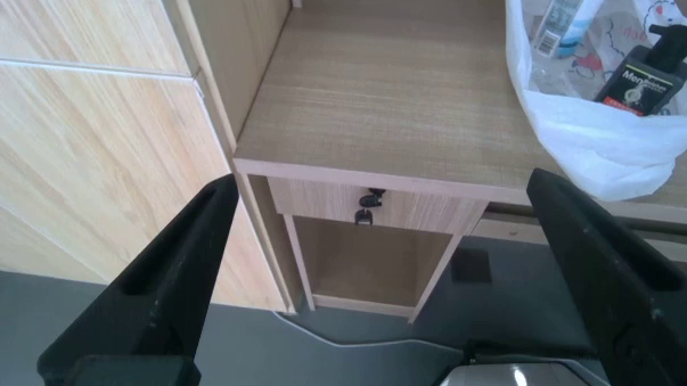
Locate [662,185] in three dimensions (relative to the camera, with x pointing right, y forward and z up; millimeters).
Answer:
(353, 412, 9)

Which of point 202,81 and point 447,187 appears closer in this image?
point 202,81

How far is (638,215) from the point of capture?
0.43 metres

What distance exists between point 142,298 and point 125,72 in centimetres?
35.2

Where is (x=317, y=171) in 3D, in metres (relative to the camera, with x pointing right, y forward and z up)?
(-0.030, 0.438, 0.024)

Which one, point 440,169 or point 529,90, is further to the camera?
point 440,169

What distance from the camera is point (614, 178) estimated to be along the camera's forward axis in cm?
39.3

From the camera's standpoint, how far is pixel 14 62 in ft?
1.21

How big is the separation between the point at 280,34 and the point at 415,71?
213 millimetres

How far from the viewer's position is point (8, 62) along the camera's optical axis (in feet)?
1.22

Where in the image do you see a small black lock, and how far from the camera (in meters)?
[369, 205], 0.472 meters

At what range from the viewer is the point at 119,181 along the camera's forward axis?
0.53 meters

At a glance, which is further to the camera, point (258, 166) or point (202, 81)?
point (258, 166)

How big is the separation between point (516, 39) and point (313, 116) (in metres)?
0.25

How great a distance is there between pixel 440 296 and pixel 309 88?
0.78m

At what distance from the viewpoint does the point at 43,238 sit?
77.0 cm

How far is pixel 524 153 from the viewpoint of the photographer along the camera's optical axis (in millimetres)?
452

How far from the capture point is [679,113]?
44.8 centimetres
